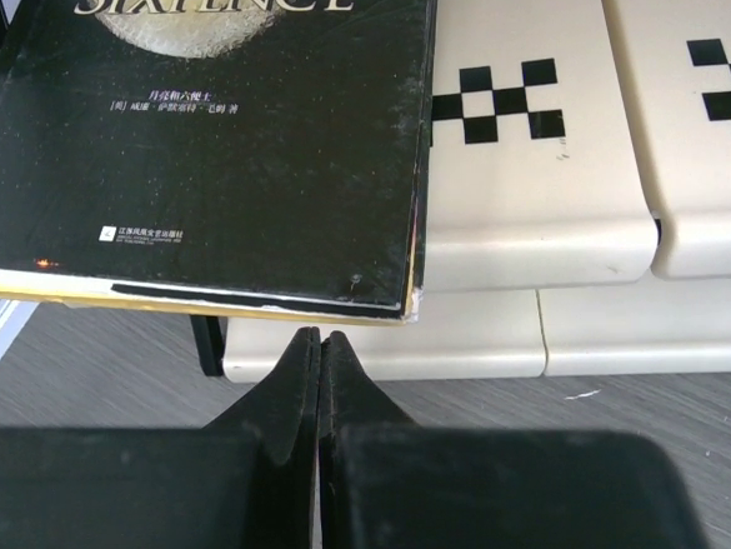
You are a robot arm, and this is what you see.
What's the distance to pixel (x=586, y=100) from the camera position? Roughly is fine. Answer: It's roughly 209 mm from the lens.
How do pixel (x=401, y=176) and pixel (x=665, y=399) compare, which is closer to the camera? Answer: Pixel (x=401, y=176) sits closer.
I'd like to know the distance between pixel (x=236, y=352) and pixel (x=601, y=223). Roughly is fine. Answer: It comes to 279 mm.
